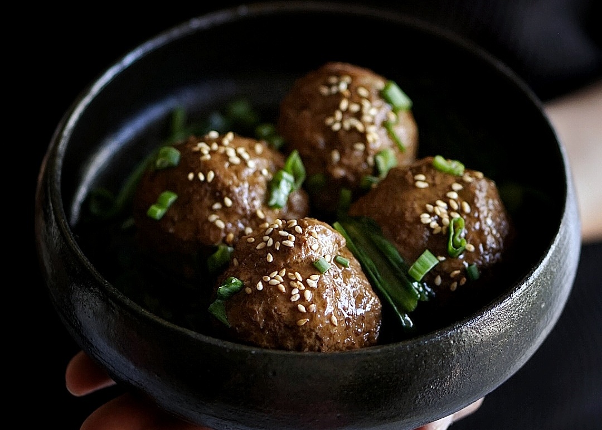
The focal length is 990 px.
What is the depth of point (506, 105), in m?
0.335
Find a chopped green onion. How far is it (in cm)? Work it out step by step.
Position in the image: (286, 180)
Opposite edges: (271, 207), (298, 151)
Apparent span = √((298 - 271)² + (207 - 151)²) = 62 px
Actual span ≈ 1.8 cm
Distance from the camera = focal length · actual span / apparent span = 990 · 1.8 / 62 = 28.7 cm
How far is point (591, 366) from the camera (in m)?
0.378
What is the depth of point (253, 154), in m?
0.299
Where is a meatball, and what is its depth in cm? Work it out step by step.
Position in the image: (210, 197)
Opposite edges: (137, 236), (283, 159)
Apparent span = √((283 - 137)² + (236 - 159)²) = 165 px
Actual span ≈ 4.9 cm
Distance from the camera = focal length · actual span / apparent span = 990 · 4.9 / 165 = 29.4 cm
